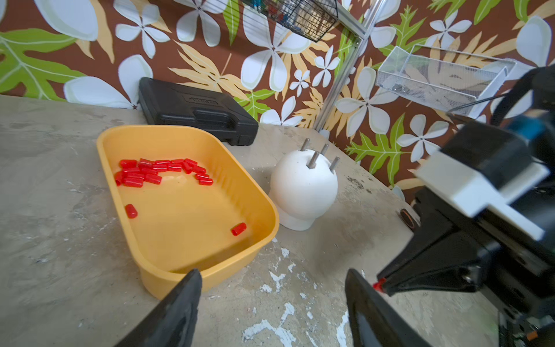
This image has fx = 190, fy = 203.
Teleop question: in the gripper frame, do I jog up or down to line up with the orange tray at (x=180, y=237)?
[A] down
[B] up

A

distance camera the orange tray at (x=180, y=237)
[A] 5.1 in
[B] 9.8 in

B

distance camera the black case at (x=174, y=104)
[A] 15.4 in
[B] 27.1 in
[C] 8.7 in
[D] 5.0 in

A

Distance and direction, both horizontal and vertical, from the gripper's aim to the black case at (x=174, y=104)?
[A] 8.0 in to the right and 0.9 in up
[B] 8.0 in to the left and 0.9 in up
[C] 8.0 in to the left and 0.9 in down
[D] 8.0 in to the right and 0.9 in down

B

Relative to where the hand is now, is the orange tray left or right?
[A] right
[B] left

B

